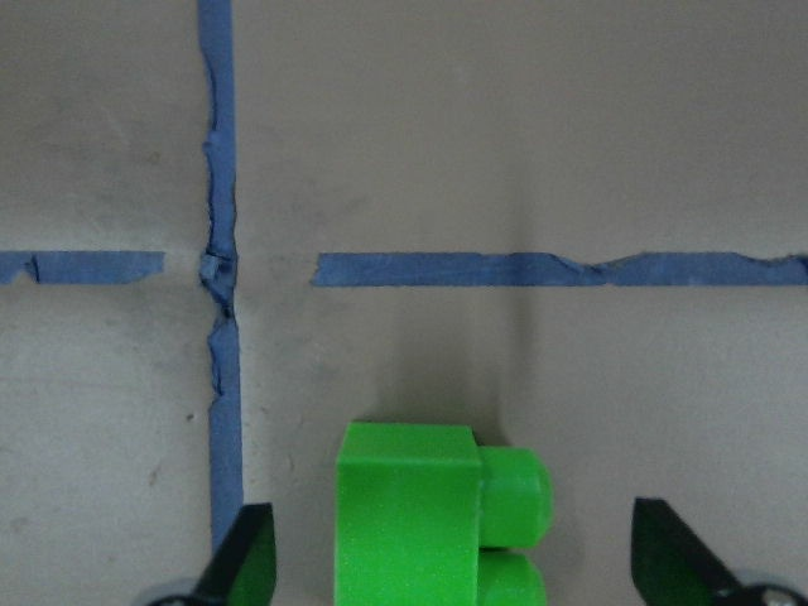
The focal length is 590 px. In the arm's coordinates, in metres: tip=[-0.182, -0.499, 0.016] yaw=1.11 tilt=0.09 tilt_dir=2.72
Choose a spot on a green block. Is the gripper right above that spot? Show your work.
Green block: at (427, 498)
Where the gripper would land: (449, 514)
Gap right in the picture ≈ -0.006 m
Gap up in the picture ≈ 0.008 m
Picture right, in the arm's axes = (cos(yaw), sin(yaw)) = (cos(1.11), sin(1.11)) = (0.445, 0.896)
Picture up, in the arm's axes = (-sin(yaw), cos(yaw)) = (-0.896, 0.445)
Move = gap right * picture right + gap up * picture up = -0.006 * (0.445, 0.896) + 0.008 * (-0.896, 0.445) = (-0.010, -0.002) m
New position = tip + move = (-0.182, -0.499) + (-0.010, -0.002) = (-0.192, -0.501) m
Distance to move = sqrt((-0.010)^2 + (-0.002)^2) = 0.010 m
Lined up (within 0.02 m)? 0.010 < 0.02, so yes
